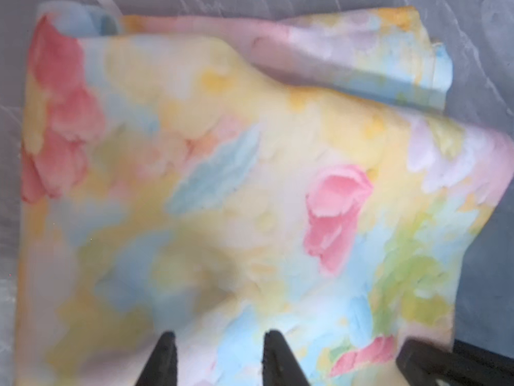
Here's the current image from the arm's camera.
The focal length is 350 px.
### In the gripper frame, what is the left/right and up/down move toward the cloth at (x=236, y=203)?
0.1 in to the right, then 1.2 in up

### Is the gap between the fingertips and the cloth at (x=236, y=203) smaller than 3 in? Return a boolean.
true

